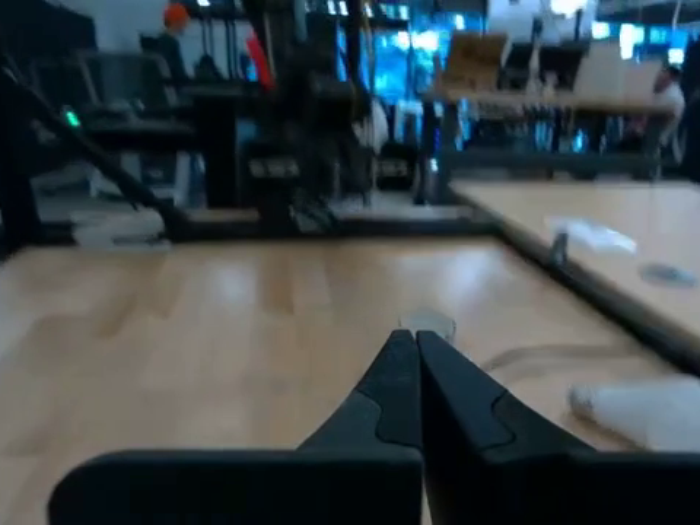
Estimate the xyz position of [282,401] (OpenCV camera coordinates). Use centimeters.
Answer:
(-5.4, 11.2, 38.2)

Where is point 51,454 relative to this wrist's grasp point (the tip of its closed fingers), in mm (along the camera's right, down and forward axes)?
(-216, 110, 214)

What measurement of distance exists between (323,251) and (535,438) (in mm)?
669

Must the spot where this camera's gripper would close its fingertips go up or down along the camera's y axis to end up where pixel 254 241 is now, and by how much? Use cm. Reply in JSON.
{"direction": "up", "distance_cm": 5.3}

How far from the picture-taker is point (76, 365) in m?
0.419

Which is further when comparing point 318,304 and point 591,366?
point 318,304

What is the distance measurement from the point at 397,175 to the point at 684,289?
17.05 inches

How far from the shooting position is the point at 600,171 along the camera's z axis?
8.795 feet

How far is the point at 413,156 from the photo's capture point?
511mm

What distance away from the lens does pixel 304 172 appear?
465mm

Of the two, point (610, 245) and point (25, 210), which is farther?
point (610, 245)

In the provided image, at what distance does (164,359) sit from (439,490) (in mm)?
402

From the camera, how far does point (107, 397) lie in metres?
0.379

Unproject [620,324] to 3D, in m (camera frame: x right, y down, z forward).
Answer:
(0.302, 0.069, 0.512)

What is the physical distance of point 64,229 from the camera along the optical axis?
2.386 feet

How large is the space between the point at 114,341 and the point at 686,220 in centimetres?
108.9

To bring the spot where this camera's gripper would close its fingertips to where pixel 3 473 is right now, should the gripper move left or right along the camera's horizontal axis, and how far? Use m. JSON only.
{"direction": "left", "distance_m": 0.235}

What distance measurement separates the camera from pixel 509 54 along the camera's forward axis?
2.353m

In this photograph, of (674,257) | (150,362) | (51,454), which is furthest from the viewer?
(674,257)

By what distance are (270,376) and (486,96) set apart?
2208mm

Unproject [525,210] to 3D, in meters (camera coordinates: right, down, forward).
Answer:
(0.380, -0.112, 1.005)

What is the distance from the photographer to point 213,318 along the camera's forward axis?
1.673 feet

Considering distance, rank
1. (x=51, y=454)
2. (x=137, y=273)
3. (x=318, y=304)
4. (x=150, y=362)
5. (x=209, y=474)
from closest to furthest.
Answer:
1. (x=209, y=474)
2. (x=51, y=454)
3. (x=150, y=362)
4. (x=318, y=304)
5. (x=137, y=273)

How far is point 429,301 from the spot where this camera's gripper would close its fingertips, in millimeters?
463

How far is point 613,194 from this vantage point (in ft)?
4.019

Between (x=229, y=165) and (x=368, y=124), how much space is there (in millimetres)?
620

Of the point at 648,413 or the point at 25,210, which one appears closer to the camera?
the point at 648,413
